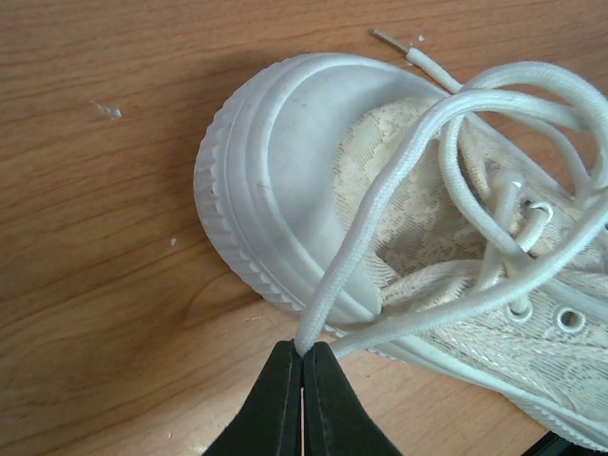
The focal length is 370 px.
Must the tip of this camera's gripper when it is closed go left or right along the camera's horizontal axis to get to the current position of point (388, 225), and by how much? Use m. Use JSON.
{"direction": "right", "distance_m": 0.026}

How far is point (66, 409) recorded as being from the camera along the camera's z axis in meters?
0.117

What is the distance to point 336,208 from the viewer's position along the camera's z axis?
10.1cm

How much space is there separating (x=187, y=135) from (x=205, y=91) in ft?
0.062

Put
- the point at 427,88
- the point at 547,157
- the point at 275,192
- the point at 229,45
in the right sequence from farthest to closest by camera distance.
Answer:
the point at 547,157 > the point at 229,45 > the point at 427,88 > the point at 275,192

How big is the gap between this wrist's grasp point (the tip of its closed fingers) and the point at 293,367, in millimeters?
16

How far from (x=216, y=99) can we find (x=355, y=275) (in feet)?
0.289

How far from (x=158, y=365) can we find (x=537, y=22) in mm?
261

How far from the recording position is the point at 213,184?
0.102 meters

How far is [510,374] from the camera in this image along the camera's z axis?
0.116 m

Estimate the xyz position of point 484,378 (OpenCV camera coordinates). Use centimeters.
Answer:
(5.9, 4.7, 11.8)

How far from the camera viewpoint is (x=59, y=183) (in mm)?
122

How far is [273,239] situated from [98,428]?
0.088 m

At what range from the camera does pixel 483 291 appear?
0.099 m

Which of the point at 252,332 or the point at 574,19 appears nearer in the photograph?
the point at 252,332

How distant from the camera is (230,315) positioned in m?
0.137

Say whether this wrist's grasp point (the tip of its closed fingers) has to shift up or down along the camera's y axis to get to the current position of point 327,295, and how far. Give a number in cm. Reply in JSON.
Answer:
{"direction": "up", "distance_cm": 1.9}

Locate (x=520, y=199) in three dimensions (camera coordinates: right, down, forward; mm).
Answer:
(70, -9, 117)

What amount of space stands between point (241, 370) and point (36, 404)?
6.4 centimetres

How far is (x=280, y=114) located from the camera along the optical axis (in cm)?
9.7

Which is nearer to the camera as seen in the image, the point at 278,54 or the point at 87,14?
the point at 87,14

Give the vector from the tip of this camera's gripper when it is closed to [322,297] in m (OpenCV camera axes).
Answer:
(0.004, -0.018, -0.008)

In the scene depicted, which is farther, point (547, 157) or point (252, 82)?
point (547, 157)

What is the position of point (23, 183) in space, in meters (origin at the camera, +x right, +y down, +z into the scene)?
(-0.089, -0.015, 0.118)

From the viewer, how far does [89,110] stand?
0.127 meters

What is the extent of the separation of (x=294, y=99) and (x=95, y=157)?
7.5 cm

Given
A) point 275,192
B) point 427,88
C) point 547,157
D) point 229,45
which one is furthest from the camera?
point 547,157
